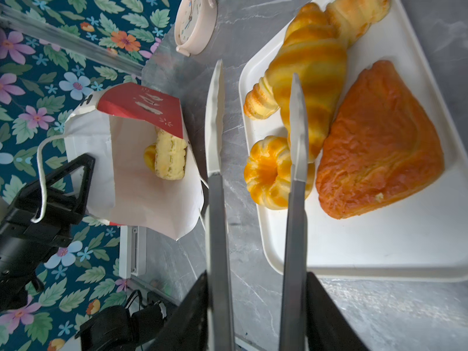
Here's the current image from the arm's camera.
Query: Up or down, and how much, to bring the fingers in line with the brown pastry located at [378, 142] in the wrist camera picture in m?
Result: Shift 0.034 metres up to line up.
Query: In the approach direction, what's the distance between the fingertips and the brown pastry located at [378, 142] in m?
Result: That'd be 0.088 metres.
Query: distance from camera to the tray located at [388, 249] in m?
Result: It's 0.186 metres away.
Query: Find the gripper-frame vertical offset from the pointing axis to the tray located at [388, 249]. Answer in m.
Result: It's 0.059 metres down.
